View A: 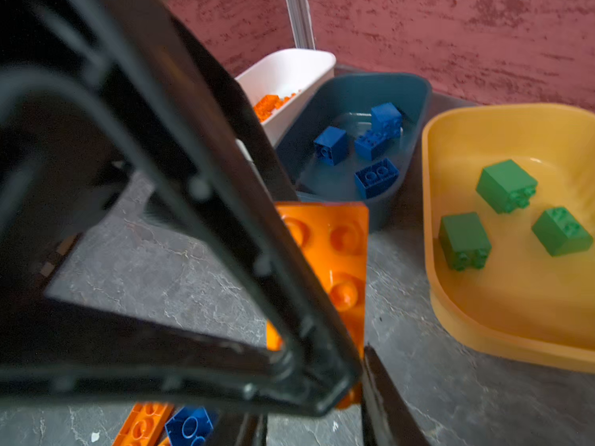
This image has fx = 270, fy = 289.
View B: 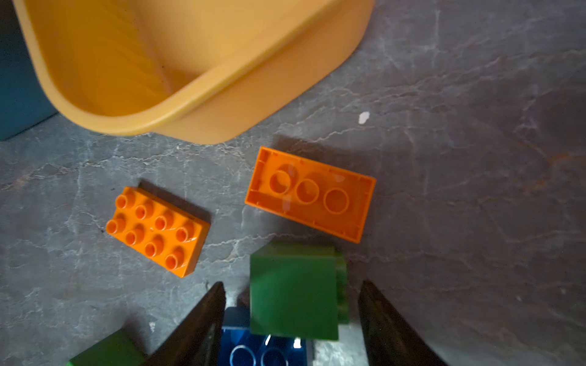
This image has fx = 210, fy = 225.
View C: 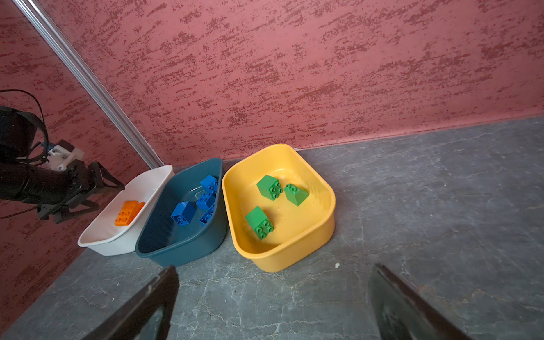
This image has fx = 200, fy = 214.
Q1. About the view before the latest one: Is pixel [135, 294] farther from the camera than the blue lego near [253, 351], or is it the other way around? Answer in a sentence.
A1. Pixel [135, 294] is farther.

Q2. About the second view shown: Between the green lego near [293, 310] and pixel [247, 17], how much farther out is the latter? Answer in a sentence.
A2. Pixel [247, 17] is farther by 5.0 centimetres.

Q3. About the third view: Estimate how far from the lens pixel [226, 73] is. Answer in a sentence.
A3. Its depth is about 47.5 centimetres.

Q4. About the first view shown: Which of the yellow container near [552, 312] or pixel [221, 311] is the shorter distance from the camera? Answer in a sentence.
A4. That's the yellow container near [552, 312].

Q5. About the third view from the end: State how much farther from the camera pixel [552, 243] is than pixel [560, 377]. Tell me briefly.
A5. 4.0 centimetres behind.

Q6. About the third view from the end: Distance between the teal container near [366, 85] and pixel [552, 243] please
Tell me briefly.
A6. ~30.1 centimetres

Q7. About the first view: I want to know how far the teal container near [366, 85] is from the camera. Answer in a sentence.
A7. I'd say 40.0 centimetres.

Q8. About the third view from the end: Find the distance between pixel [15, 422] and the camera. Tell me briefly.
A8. About 28.4 centimetres.

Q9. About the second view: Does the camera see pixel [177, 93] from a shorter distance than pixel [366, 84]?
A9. Yes

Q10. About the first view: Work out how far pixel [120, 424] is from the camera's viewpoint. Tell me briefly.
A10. Estimated at 25.7 centimetres.

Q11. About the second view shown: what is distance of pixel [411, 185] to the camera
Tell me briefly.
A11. About 11.2 centimetres.

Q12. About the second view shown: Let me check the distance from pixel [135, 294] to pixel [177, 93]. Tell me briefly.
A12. 14.0 centimetres

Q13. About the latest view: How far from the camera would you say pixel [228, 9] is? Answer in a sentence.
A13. The camera is 38.9 centimetres from pixel [228, 9].

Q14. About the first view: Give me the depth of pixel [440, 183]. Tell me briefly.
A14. 31.4 centimetres, roughly.

